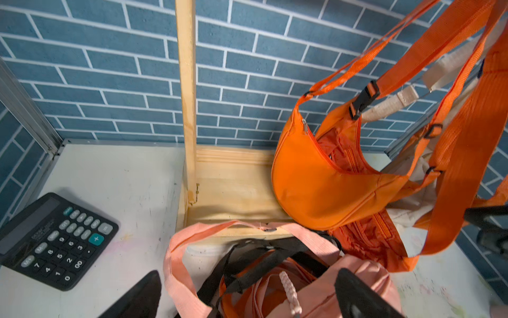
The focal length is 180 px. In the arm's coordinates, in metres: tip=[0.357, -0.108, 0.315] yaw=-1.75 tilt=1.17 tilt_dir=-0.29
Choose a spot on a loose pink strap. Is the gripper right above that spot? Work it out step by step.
Loose pink strap: pixel (176, 261)
Where the gripper would land: (207, 310)
Gap right in the picture ≈ -0.060 m
Gap up in the picture ≈ 0.050 m
Picture right, in the arm's axes = (cos(yaw), sin(yaw)) = (cos(-1.75), sin(-1.75)) = (-0.178, -0.984)
Picture up, in the arm's axes = (-sin(yaw), cos(yaw)) = (0.984, -0.178)
Move = gap right · picture right + gap up · picture up = -0.060 · (-0.178, -0.984) + 0.050 · (0.984, -0.178) = (0.060, 0.050) m
Target = tip + move = (0.357, -0.108) + (0.060, 0.050) = (0.417, -0.058) m
Distance to move = √(0.060² + 0.050²) = 0.078 m
Lined up (within 0.02 m)? 0.078 ≥ 0.02, so no
